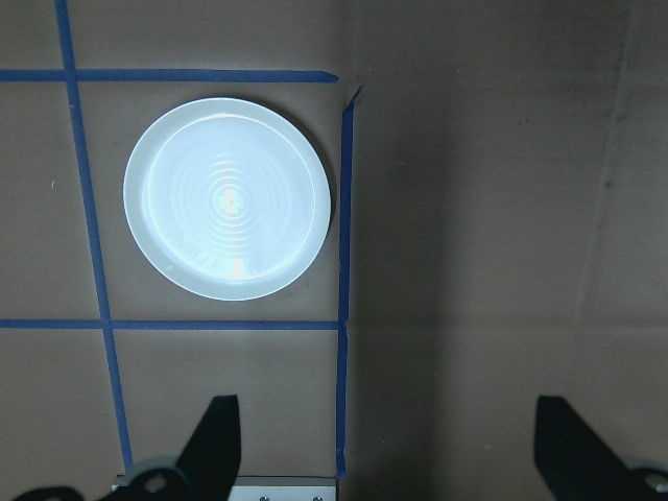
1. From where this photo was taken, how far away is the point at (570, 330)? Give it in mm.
482
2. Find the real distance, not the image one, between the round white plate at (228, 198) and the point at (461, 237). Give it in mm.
219
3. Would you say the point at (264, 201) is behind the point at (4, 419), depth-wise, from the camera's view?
nope
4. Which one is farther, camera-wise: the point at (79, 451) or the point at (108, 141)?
point at (79, 451)
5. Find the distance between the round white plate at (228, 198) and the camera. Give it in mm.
438
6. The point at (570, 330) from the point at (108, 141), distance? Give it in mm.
473
